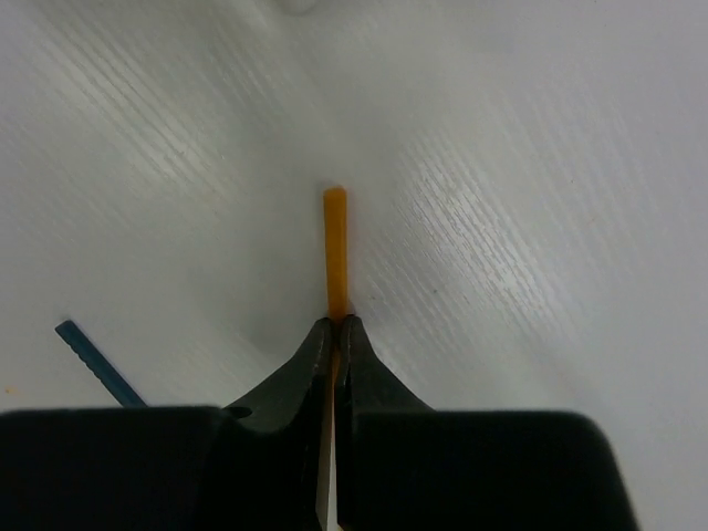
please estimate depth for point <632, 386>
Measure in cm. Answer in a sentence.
Point <632, 386> sits 17 cm from the camera.
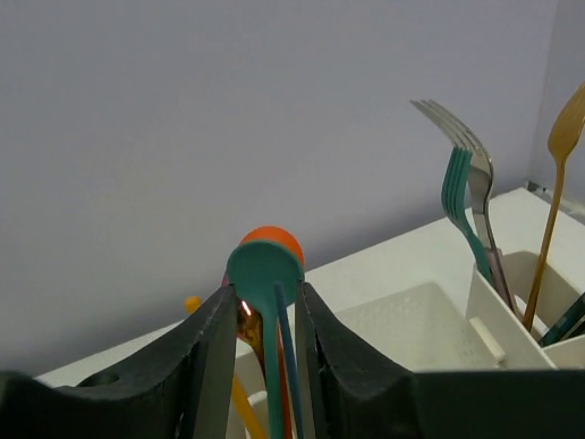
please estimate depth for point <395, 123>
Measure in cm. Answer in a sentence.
Point <395, 123> sits 48 cm from the camera.
